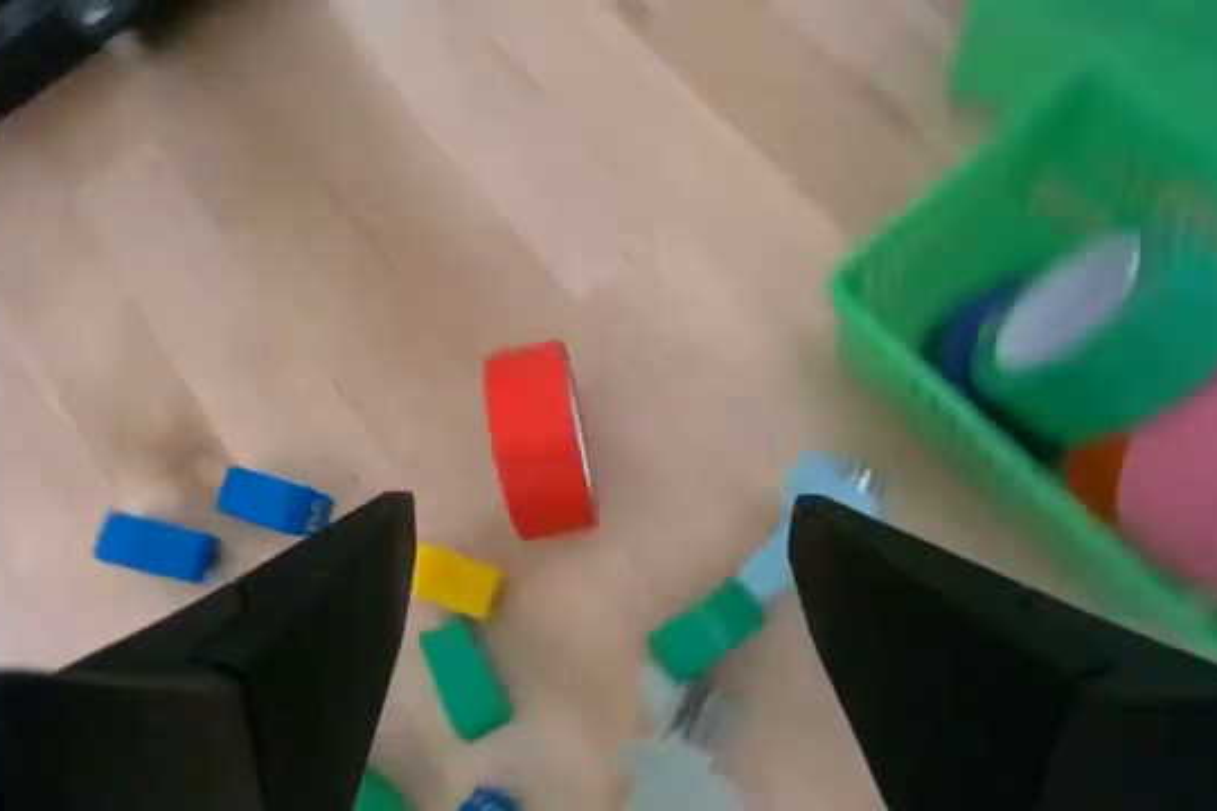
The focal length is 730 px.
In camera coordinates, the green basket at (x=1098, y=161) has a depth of twenty-three centimetres.
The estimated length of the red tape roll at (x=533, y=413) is six centimetres.
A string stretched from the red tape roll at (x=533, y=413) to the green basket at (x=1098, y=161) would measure twenty centimetres.
